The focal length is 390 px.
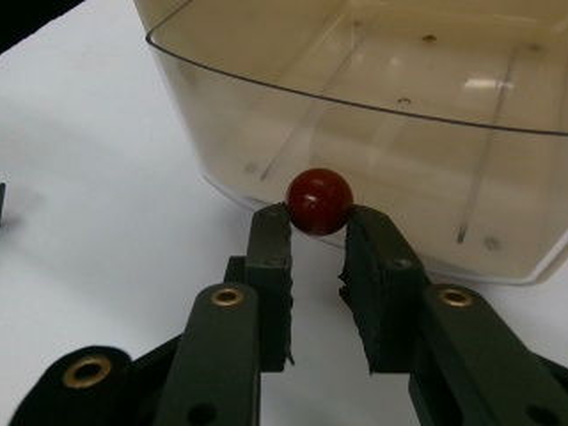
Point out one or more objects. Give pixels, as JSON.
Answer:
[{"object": "clear drawer", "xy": [446, 134]}]

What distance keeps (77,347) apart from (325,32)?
0.221 metres

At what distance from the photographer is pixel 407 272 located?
73mm

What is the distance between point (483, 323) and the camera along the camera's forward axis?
63 millimetres

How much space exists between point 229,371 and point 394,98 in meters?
0.186

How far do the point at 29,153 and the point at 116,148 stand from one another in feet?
0.172

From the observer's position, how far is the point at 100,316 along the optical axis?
0.150 m

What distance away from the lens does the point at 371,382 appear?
0.124 metres

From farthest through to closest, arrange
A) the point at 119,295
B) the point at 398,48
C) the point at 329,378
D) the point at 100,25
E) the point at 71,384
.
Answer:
the point at 100,25, the point at 398,48, the point at 119,295, the point at 329,378, the point at 71,384

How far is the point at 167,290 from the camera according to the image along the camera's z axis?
0.502 feet

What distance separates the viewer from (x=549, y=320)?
0.128 meters

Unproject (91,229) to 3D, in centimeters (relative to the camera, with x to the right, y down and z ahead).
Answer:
(-8.8, 0.8, 17.7)

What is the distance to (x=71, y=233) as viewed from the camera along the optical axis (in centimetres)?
17.6

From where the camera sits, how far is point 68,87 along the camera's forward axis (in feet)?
0.826

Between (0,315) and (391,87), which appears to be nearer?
(0,315)

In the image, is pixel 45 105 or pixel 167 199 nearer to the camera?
pixel 167 199

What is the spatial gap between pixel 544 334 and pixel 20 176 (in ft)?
0.807

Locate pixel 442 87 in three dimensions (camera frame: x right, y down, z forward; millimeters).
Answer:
(85, -67, 205)
